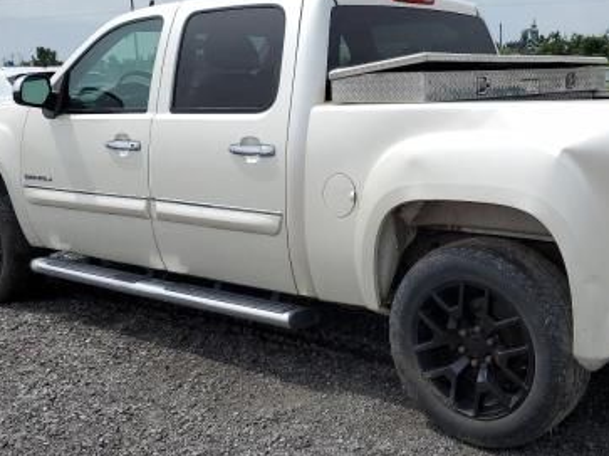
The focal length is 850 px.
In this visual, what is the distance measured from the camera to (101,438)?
3.79 m

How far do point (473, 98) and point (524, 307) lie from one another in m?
1.13

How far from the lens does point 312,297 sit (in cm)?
405

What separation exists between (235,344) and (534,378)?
6.93 feet

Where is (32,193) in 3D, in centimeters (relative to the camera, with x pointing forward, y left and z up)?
(538, 165, 21)

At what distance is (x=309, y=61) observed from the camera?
12.7 feet

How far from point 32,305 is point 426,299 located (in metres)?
3.39

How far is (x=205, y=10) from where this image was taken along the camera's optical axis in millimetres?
4484

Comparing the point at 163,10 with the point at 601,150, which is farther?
the point at 163,10

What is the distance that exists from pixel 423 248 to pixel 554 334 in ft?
2.89

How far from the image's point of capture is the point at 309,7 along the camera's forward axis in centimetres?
398

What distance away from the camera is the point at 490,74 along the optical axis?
3906 millimetres

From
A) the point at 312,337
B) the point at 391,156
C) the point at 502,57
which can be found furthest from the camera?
the point at 312,337

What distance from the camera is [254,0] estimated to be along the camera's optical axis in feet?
13.9

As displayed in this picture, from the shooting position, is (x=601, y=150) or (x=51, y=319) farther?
(x=51, y=319)

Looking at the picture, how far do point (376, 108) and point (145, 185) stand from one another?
159 cm

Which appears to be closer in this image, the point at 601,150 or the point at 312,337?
the point at 601,150

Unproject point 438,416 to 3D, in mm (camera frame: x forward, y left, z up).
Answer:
(3472, -554, -779)

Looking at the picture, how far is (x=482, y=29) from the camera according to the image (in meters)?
5.04

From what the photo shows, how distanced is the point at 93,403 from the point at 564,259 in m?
2.40

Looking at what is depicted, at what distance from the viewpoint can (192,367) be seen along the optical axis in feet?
14.9

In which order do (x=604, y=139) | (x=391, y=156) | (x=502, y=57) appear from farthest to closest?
(x=502, y=57) > (x=391, y=156) > (x=604, y=139)

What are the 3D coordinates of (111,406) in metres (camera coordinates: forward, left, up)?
(4.13, 0.90, -0.84)
